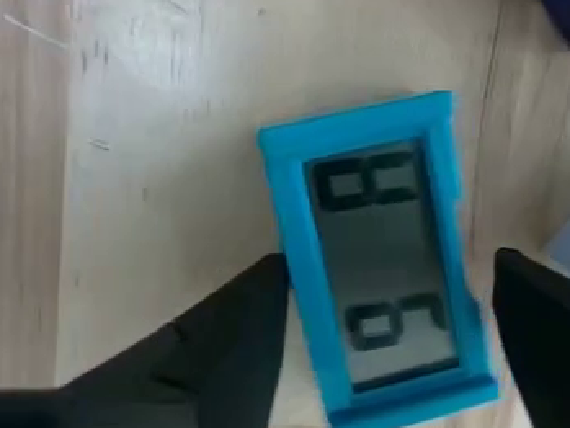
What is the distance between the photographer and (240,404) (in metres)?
0.078

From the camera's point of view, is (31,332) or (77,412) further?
(31,332)

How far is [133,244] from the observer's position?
0.363 feet

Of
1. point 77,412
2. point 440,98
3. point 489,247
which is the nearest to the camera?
point 77,412

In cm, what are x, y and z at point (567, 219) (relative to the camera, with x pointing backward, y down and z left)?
(-11.1, 0.1, -6.2)

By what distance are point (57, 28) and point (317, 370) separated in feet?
0.261

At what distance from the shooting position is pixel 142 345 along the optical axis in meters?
0.073

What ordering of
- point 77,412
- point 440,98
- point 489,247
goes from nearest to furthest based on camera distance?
point 77,412 → point 440,98 → point 489,247

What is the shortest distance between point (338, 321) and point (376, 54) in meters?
0.052

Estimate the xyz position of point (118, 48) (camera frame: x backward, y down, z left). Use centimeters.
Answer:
(-10.2, -3.1, 3.1)

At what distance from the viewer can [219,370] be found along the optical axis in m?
0.069

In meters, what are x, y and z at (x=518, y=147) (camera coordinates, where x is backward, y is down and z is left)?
(-0.107, -0.014, -0.049)

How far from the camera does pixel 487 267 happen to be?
11.3 cm

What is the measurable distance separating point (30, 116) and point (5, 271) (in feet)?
0.101

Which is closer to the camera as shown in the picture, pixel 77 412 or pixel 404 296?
pixel 77 412

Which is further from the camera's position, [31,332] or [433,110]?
[31,332]

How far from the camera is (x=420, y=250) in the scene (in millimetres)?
99

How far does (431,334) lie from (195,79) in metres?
0.067

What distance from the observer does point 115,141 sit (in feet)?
0.348

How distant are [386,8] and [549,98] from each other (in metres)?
0.039

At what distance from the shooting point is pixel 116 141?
106 millimetres

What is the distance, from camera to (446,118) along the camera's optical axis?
0.092m
